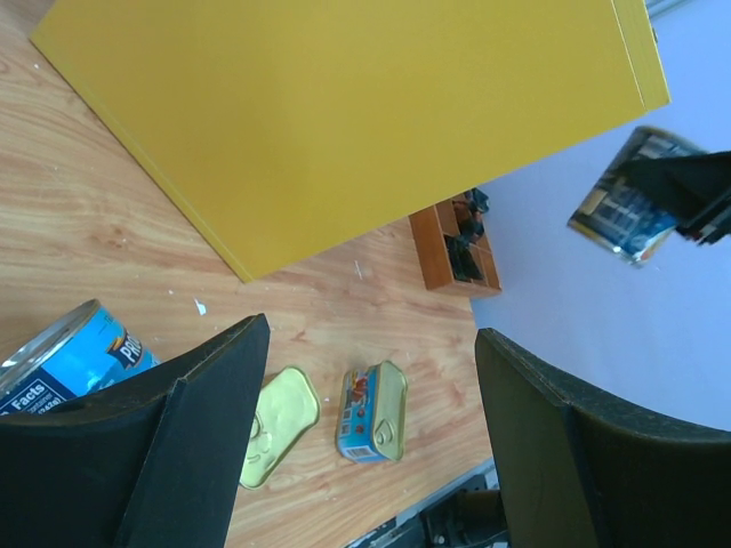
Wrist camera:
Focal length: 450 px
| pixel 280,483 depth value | 15 in |
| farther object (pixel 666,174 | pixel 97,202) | pixel 666,174 |
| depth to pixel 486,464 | 29 in |
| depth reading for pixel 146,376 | 4 in |
